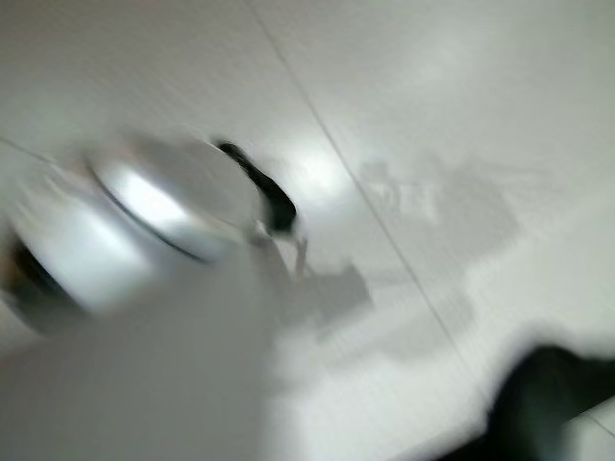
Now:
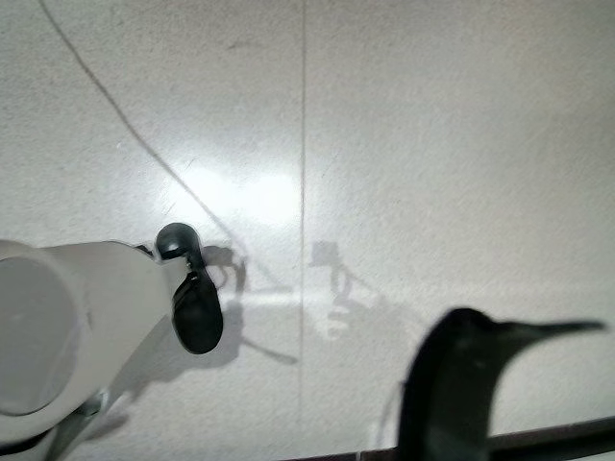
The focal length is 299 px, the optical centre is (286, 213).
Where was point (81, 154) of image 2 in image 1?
out of view
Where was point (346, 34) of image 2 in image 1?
out of view
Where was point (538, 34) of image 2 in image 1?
out of view
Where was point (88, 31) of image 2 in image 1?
out of view
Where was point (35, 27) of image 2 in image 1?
out of view
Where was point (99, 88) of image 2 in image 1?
out of view
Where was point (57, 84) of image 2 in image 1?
out of view
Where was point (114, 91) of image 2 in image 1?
out of view
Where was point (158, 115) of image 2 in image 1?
out of view
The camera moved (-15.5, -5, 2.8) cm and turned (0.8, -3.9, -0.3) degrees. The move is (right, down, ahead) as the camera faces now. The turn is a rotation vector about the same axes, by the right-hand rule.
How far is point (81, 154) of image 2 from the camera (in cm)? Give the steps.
Match in image 1: out of view, so can't triangulate
Estimated depth: about 26.2 cm
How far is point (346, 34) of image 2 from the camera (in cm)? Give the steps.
Match in image 1: out of view, so can't triangulate
Estimated depth: about 28.0 cm
